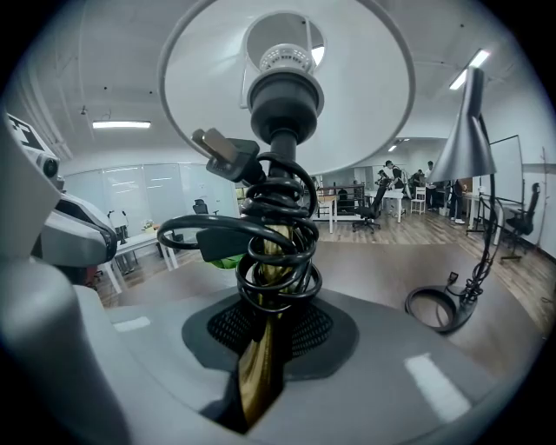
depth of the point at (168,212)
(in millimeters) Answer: 3335
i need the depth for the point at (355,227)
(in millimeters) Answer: 2678
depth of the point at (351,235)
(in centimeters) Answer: 236.0
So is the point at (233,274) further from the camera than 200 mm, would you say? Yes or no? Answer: Yes
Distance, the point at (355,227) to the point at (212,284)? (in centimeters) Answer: 302.8
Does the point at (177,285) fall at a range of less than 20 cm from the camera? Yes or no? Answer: No
